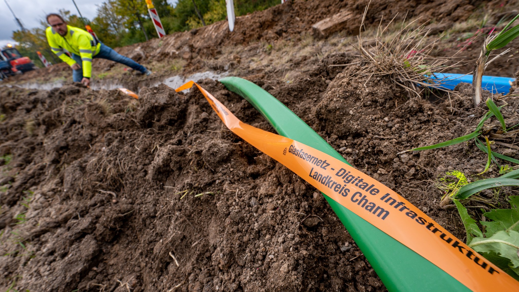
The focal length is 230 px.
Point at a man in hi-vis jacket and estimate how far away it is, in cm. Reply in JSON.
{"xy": [81, 49], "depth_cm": 216.3}
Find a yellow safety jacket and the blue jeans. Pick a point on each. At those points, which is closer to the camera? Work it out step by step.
Yellow safety jacket: at (74, 46), depth ≈ 227.1 cm
Blue jeans: at (107, 56), depth ≈ 251.1 cm
Depths: 227.1 < 251.1
Closer: yellow safety jacket
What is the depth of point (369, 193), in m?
0.638
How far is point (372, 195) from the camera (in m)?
0.634
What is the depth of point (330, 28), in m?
1.780
